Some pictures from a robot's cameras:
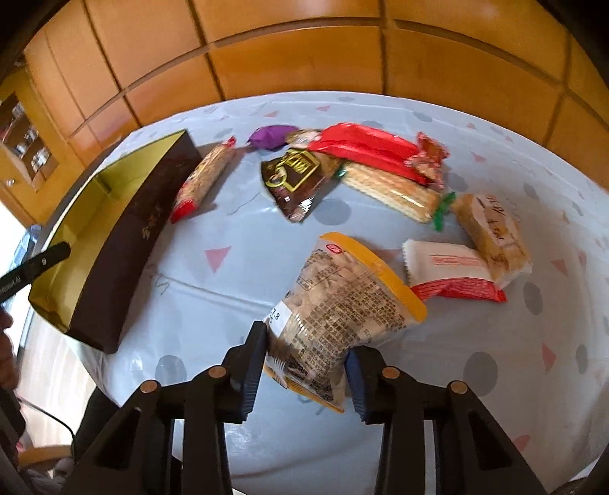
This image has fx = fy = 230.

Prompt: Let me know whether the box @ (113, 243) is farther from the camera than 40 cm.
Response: No

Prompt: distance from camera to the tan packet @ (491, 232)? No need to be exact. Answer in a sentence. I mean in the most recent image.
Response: Its depth is about 14 cm.

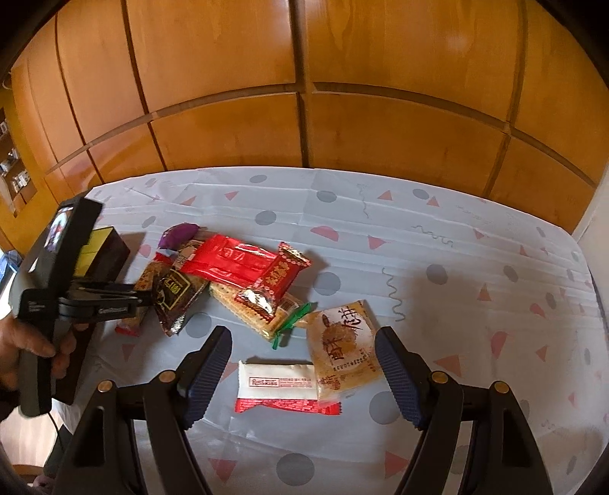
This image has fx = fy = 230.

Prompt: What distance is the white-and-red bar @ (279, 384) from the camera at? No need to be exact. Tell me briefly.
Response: 17 cm or so.

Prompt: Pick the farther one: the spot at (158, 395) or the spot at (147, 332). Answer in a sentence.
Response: The spot at (147, 332), it's more distant.

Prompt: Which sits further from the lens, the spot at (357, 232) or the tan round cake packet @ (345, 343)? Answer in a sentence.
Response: My answer is the spot at (357, 232).

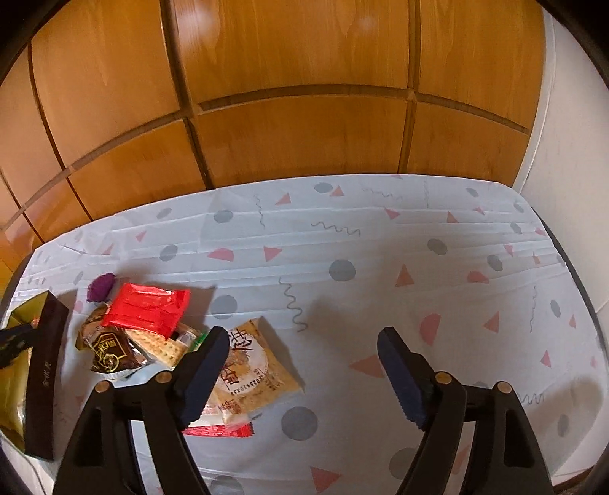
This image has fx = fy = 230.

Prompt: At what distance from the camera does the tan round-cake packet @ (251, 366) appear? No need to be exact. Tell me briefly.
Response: 18 cm from the camera.

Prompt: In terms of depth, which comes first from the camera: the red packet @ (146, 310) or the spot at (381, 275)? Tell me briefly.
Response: Going with the red packet @ (146, 310).

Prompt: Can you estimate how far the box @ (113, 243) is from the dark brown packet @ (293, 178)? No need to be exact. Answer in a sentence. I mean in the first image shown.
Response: I'd say 17 cm.

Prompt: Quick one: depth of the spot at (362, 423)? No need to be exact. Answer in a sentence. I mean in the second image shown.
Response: It's about 16 cm away.

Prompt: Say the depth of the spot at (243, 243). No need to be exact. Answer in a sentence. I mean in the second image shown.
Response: It's about 25 cm away.

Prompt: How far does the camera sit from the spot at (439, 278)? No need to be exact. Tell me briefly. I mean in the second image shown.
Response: Somewhere near 25 cm.

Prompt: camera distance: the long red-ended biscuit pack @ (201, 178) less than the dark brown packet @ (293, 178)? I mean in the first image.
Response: No

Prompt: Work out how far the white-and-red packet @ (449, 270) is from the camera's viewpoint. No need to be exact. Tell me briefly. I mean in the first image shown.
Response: Somewhere near 13 cm.

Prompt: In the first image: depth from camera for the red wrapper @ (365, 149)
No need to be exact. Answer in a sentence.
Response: It's about 18 cm away.

